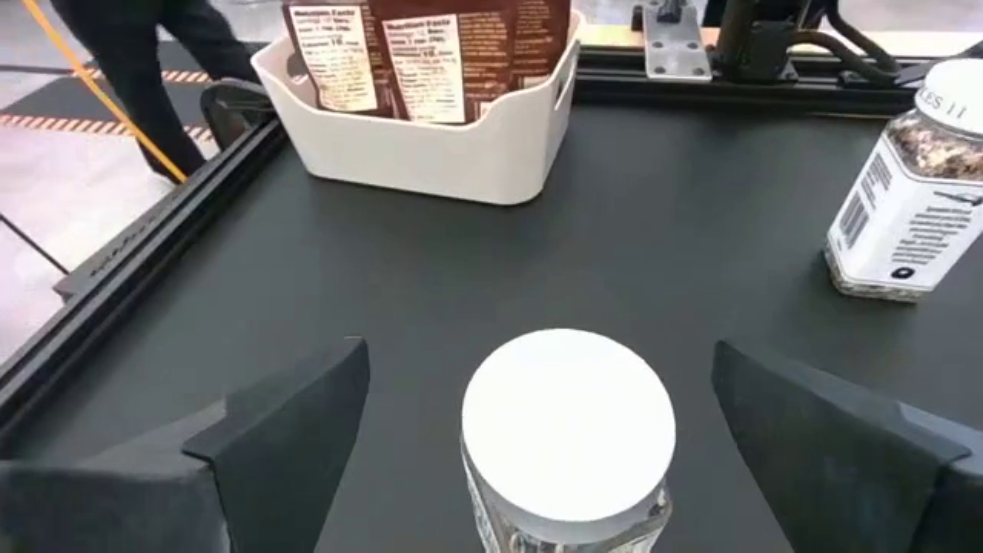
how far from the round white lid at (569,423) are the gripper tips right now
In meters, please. Around 0.013 meters to the round white lid at (569,423).
